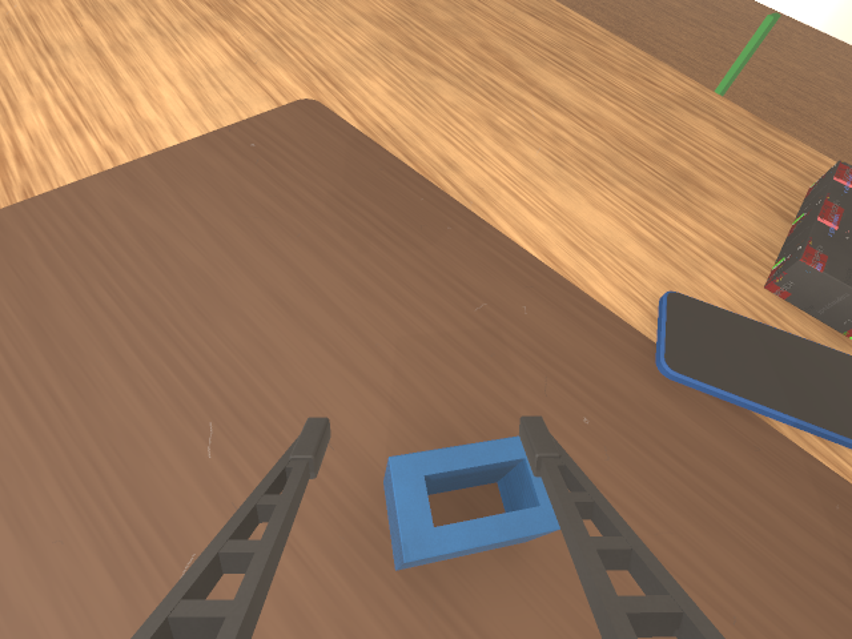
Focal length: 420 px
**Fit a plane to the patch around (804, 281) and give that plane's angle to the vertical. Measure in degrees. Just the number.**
0

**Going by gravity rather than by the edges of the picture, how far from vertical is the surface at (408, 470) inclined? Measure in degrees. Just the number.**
90

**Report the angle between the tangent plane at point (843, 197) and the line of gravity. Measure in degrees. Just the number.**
90

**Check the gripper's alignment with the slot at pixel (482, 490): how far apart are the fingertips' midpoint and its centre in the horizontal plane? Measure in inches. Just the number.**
1.2

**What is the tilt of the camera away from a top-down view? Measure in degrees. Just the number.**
35

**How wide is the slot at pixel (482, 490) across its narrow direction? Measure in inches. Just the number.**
0.8

